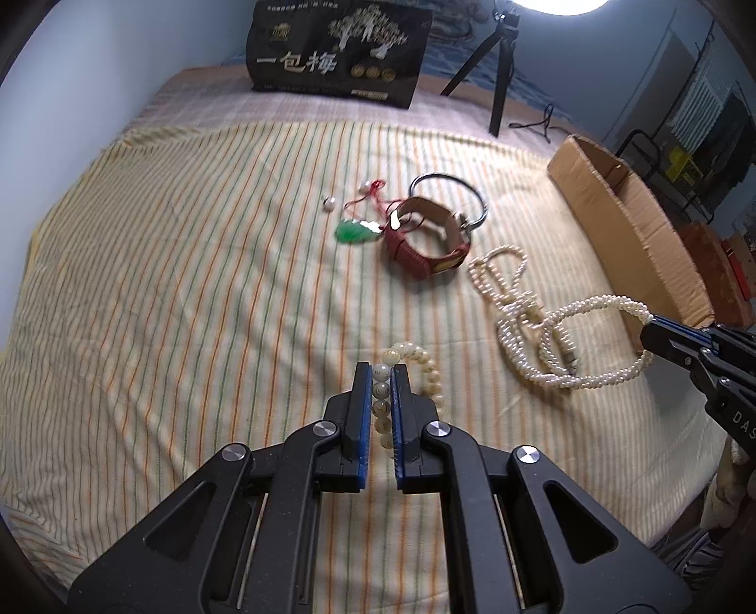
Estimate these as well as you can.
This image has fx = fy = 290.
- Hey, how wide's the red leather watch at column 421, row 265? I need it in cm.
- 5.6 cm.
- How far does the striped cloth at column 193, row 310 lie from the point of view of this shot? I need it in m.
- 0.152 m.
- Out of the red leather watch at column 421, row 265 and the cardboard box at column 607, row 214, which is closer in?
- The red leather watch.
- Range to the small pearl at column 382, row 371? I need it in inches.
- 4.8 in.
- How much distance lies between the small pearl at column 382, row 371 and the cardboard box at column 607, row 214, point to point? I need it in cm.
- 26.9 cm.
